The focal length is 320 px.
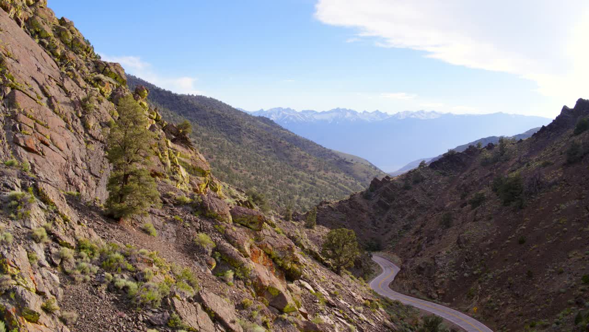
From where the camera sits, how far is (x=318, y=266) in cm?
3175

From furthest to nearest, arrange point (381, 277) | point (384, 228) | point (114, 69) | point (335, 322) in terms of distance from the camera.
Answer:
point (384, 228) > point (381, 277) > point (114, 69) > point (335, 322)

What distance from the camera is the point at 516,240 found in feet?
136

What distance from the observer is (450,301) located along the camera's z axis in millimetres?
40812

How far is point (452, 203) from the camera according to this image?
224 feet

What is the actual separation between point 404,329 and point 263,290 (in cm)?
1621

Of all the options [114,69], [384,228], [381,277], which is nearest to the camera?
[114,69]

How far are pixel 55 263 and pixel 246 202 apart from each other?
19209 millimetres

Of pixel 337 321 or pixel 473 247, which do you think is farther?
pixel 473 247

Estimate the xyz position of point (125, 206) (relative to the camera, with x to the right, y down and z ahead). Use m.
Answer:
(-8.08, 1.92, 15.26)

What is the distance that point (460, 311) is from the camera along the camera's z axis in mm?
37688

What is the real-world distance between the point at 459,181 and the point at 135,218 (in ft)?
253

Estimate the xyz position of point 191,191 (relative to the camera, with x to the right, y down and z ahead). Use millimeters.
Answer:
(-8072, 1996, 24938)

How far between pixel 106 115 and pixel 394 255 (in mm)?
60408

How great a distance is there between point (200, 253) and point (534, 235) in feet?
137

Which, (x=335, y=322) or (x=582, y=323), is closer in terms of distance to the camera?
(x=335, y=322)

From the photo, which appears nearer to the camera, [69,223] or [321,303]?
[69,223]

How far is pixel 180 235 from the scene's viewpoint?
17.1 m

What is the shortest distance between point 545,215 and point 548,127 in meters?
38.2

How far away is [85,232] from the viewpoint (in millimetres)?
12617

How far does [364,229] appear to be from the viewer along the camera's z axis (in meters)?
77.9

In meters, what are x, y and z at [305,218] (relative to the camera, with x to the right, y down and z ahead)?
(2.47, 11.54, 69.88)

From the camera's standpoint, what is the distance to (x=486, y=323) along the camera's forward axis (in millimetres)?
33094
